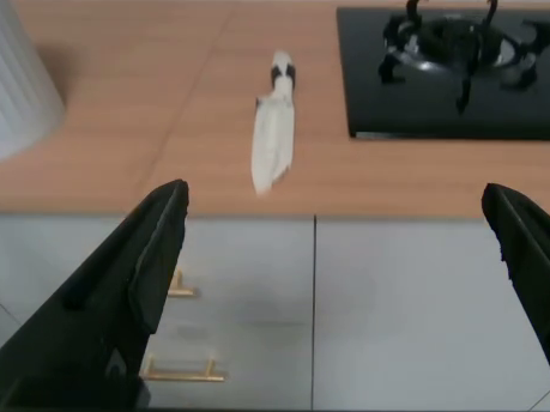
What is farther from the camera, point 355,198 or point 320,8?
point 320,8

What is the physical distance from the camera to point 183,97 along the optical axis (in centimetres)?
47.6

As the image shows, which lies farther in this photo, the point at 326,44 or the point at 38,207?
the point at 326,44

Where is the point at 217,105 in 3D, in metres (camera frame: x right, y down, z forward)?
(-0.066, -0.116, 0.461)

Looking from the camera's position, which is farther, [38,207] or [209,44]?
[209,44]

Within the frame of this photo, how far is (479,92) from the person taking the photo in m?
0.468

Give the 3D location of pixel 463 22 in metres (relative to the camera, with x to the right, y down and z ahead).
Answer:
(0.288, -0.282, 0.571)

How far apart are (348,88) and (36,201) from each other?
1.163ft

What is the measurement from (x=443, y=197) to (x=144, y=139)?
0.307 metres

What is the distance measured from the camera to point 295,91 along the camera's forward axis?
1.568 feet

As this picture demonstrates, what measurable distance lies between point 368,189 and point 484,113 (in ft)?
0.647

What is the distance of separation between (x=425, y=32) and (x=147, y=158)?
17.22 inches

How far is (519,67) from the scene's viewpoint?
51.1cm

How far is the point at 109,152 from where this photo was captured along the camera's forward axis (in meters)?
0.405

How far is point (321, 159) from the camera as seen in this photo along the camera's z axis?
391 millimetres

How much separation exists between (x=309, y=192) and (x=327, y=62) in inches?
9.82

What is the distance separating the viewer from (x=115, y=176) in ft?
1.253

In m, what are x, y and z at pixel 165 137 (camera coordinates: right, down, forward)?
(-0.113, -0.073, 0.422)

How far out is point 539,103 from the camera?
1.466 feet

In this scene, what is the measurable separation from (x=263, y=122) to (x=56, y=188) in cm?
20.4

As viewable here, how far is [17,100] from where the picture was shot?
1.325 ft
